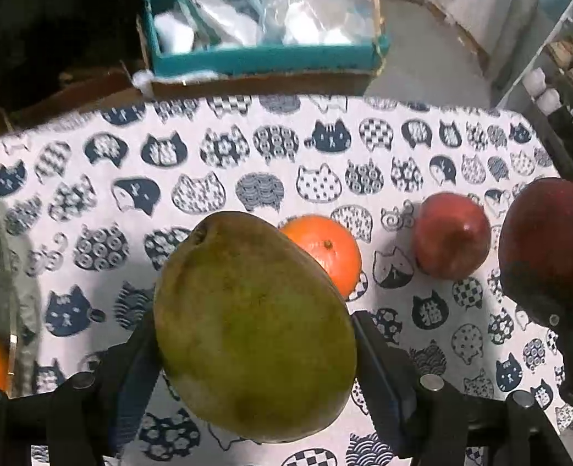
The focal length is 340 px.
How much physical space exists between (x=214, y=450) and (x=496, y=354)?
0.862 feet

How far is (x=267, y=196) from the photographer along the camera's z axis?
0.909 feet

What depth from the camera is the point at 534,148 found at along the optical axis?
374 millimetres

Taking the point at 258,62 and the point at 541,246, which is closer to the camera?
the point at 541,246

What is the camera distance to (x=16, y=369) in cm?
13.8

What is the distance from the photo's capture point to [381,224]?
29.8 cm

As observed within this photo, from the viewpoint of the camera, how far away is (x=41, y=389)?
0.536 ft

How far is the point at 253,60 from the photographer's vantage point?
1.292 feet

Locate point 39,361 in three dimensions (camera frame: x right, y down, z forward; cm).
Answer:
(-16.4, 8.9, 17.1)

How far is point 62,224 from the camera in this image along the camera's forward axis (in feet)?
0.684

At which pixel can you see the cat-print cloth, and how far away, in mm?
[203,184], 264 mm

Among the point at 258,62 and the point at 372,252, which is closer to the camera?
the point at 372,252

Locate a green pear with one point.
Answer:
[252, 329]

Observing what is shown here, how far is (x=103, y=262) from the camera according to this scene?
0.205m

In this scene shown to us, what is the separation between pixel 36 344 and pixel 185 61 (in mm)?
347

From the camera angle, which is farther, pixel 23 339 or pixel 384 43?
pixel 384 43

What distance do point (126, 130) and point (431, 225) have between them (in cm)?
26.0

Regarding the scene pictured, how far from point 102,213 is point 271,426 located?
0.649 ft

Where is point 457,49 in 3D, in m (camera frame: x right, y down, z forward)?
(0.835, -0.852, 1.282)
